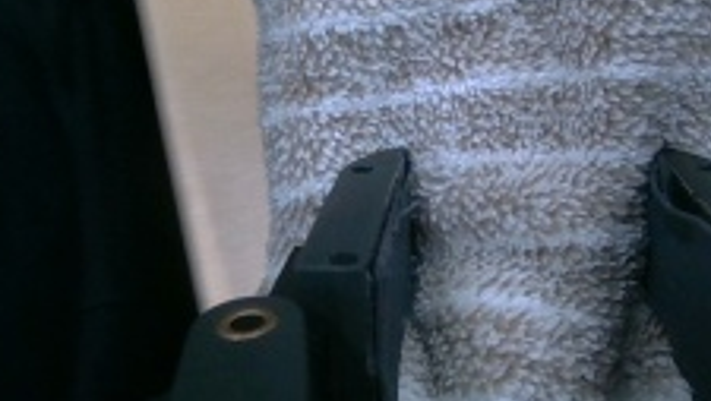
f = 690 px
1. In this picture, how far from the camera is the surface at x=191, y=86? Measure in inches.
6
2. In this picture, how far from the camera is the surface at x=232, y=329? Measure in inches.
3
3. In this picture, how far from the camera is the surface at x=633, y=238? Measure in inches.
4
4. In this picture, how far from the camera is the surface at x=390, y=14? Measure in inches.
4
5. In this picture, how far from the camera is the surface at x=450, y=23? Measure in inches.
4
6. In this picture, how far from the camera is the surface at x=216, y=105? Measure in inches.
6
